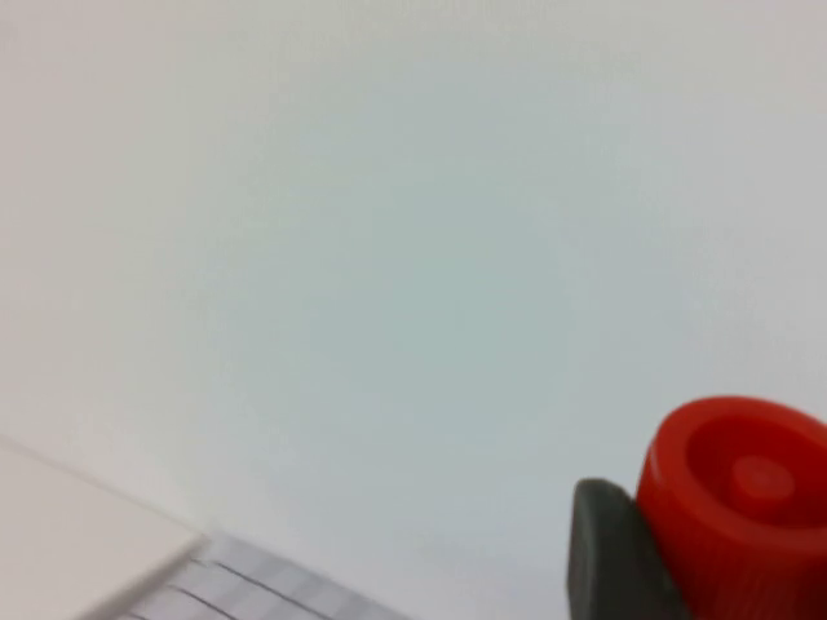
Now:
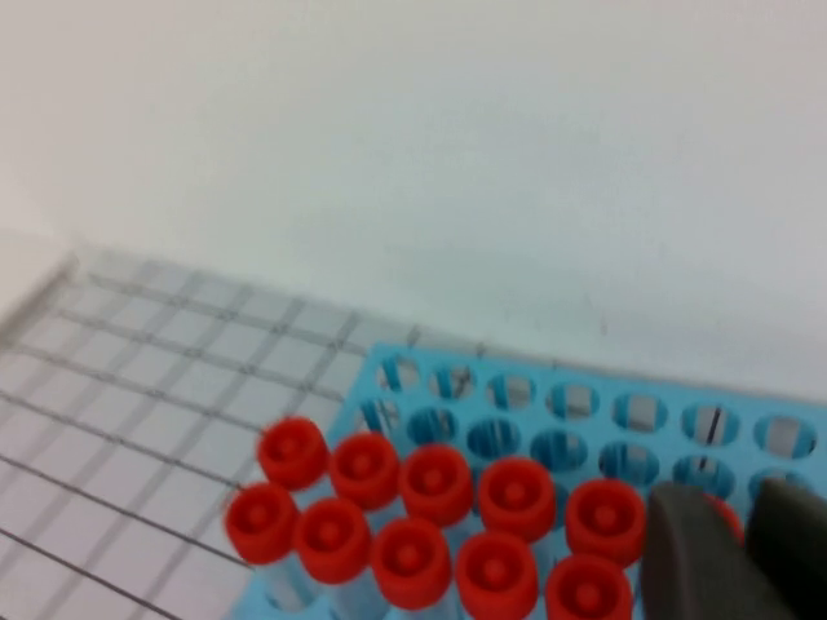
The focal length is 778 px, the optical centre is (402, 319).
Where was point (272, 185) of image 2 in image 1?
[401, 503]
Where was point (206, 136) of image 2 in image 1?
[352, 455]
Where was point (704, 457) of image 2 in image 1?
out of view
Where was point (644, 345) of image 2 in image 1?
out of view
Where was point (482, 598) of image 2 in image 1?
out of view
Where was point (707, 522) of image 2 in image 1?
on the gripper
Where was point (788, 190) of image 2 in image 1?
out of view
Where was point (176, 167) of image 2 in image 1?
[319, 475]
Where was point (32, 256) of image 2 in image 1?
[167, 531]
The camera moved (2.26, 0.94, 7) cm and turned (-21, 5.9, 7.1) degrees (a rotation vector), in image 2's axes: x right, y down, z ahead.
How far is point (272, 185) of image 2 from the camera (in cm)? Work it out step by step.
Same point in image 1: (401, 503)
Lens distortion: small
Corrected for the turn = (401, 503) rotated by (21, -5.9, -7.1) degrees = (325, 218)
Shift in x = 325 - 272 = 53 px
Pixels from centre = 325 - 402 = -77 px
Depth = (focal length * move right - pixels from centre * move ahead) / shift = (778 * 2.26 - (-77) * 7) / 53 = (1758.28 - (-539)) / 53 = 2297.28 / 53 = 43.3 cm
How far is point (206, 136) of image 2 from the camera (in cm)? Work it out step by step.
Same point in image 1: (352, 455)
Lens distortion: small
Corrected for the turn = (352, 455) rotated by (21, -5.9, -7.1) degrees = (269, 177)
Shift in x = 269 - 206 = 63 px
Pixels from centre = 269 - 402 = -133 px
Depth = (focal length * move right - pixels from centre * move ahead) / shift = (778 * 2.26 - (-133) * 7) / 63 = (1758.28 - (-931)) / 63 = 2689.28 / 63 = 42.7 cm
